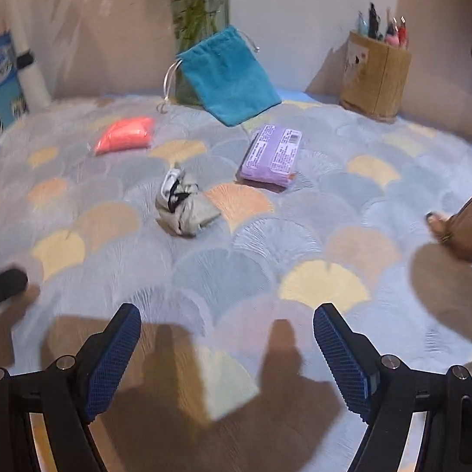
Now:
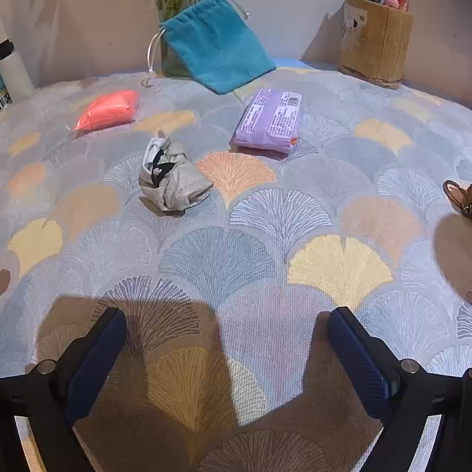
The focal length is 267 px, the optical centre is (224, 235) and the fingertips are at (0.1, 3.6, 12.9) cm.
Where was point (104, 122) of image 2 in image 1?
[122, 145]
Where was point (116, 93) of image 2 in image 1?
[134, 119]
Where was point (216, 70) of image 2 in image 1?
[226, 102]
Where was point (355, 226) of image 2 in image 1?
[340, 253]
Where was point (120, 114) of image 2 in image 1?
[137, 139]
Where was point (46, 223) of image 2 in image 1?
[69, 235]
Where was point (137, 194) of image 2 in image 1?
[154, 216]
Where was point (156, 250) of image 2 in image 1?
[170, 265]
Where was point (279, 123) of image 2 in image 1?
[280, 160]
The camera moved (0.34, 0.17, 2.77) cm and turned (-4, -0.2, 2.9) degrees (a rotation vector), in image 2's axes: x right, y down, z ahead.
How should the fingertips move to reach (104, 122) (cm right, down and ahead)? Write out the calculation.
In image 1: (122, 145)
Lens distortion: too large to triangulate
Estimated depth ~ 21.6 cm
Right of the camera ~ -11.3 cm
Down from the camera ~ -10.7 cm
Offset = (right, down, depth) - fingertips = (-11.3, -10.7, 21.6) - (0.1, 3.6, 12.9) = (-11.4, -14.3, 8.7) cm
Would closing now pinch that exact spot? no
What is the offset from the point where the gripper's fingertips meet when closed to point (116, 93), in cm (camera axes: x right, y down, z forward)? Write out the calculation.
In image 1: (134, 119)
Lens distortion: too large to triangulate
Estimated depth ~ 21.9 cm
Right of the camera ~ -10.6 cm
Down from the camera ~ -13.9 cm
Offset = (right, down, depth) - fingertips = (-10.6, -13.9, 21.9) - (0.1, 3.6, 12.9) = (-10.7, -17.5, 9.0) cm
Would closing now pinch that exact spot? no
